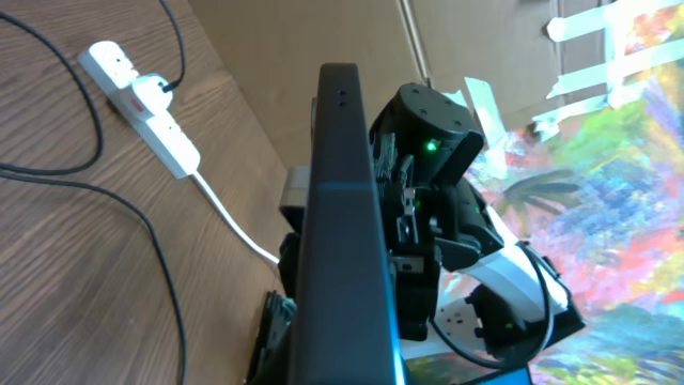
Which sits in front relative to the camera, pixel (596, 178) or pixel (613, 50)? pixel (613, 50)
Which sits in front relative to the camera, pixel (257, 52) or pixel (241, 206)? pixel (241, 206)
Which sits in front relative to the camera, pixel (250, 250) or pixel (540, 363)? pixel (250, 250)
Find the distance between pixel (516, 282) and the camera. 0.371 metres
